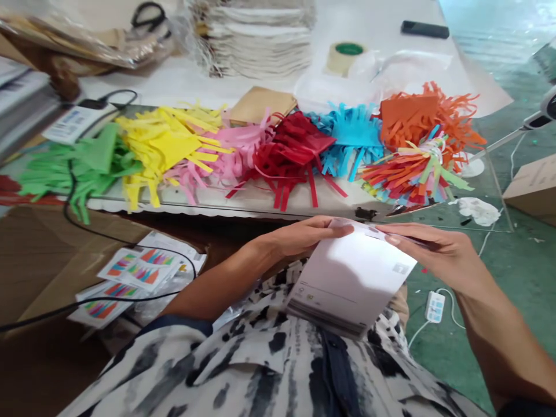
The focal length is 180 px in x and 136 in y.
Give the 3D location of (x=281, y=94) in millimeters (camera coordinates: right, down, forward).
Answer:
(14, -386, 474)

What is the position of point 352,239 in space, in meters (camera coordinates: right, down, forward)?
(0.118, 0.066, 0.271)

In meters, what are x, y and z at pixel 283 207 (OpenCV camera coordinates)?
(0.013, -0.003, 0.357)

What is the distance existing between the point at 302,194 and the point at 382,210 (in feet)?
0.552

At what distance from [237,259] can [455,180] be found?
0.427 m

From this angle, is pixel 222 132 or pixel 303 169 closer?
pixel 303 169

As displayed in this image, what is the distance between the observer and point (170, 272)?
85.4 cm

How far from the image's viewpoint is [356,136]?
1.209 ft

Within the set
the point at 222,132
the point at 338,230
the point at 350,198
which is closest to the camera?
the point at 338,230

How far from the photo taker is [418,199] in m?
0.288

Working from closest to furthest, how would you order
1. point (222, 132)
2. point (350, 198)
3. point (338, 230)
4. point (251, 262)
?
point (338, 230) → point (251, 262) → point (350, 198) → point (222, 132)

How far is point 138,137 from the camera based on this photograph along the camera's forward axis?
1.314 feet

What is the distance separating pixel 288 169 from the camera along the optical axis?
0.385m

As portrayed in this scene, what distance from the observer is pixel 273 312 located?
14.09 inches

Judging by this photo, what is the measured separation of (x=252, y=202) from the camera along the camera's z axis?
1.248 feet

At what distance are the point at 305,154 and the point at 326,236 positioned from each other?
206mm

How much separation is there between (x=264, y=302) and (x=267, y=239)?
28.8 centimetres

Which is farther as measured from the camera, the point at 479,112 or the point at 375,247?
the point at 479,112

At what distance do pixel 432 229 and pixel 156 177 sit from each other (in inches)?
19.30

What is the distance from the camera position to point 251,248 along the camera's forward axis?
289mm

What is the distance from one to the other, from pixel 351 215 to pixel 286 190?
14.3cm

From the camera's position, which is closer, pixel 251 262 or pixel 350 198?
pixel 251 262

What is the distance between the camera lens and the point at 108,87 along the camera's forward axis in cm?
50.6
